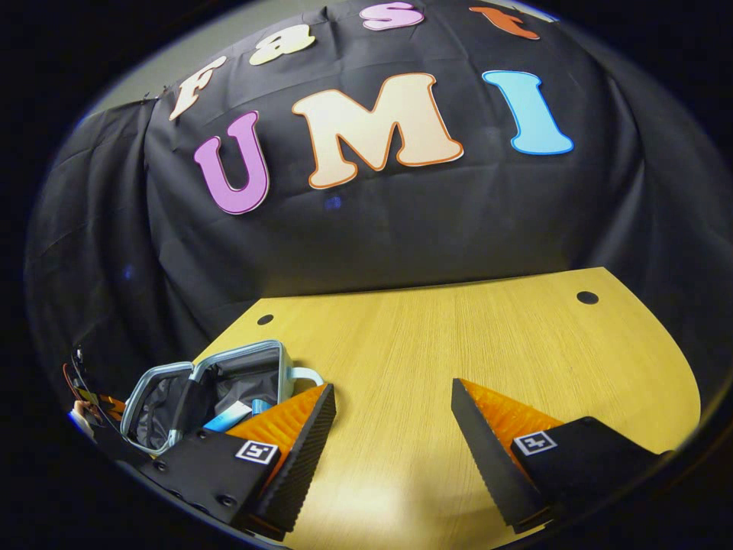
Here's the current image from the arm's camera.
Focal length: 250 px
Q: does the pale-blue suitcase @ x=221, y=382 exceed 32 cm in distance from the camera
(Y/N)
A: Y
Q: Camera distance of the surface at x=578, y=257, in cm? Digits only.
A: 48.9
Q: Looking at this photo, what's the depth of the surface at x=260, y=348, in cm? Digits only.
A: 44.2
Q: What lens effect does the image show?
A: Fisheye distortion with dark corners
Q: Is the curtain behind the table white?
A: No, the curtain behind the table is black.
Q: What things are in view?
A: Gripper fingers, table, open case, black curtain, colourful letters
